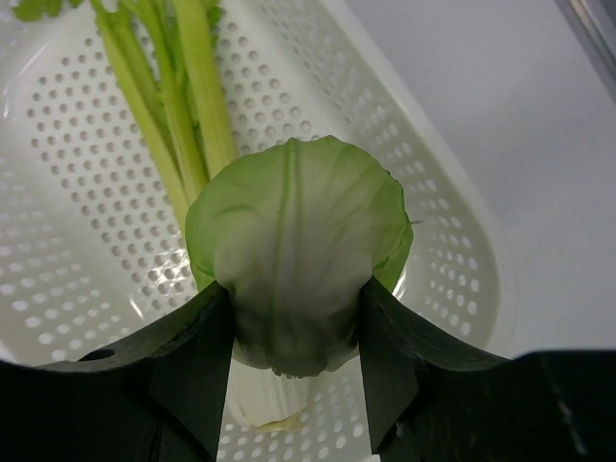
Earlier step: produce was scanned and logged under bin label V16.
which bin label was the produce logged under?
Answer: V16
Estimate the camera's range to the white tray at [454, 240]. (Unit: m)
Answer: 0.210
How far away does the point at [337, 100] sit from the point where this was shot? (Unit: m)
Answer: 0.235
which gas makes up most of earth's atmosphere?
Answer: nitrogen
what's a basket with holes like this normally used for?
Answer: It's for holding or rinsing produce while letting water drain out.
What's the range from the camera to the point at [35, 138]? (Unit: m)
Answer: 0.264
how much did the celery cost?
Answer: can't tell from a photo
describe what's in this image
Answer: Black gripper fingers are holding a pale green cabbage over a white perforated basket with celery in it.
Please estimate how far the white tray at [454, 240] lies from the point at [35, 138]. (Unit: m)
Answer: 0.284
